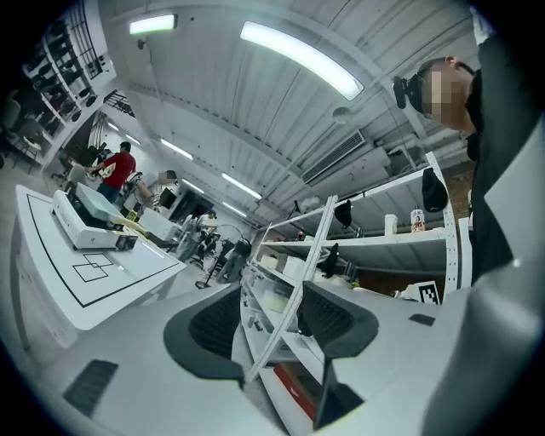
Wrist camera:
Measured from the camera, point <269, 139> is 212 cm away.
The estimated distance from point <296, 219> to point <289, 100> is 171 cm.
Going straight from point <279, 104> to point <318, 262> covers 205 cm.
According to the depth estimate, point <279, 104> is 145 cm from the camera.
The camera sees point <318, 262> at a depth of 110 cm.
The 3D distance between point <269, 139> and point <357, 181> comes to 164 cm.
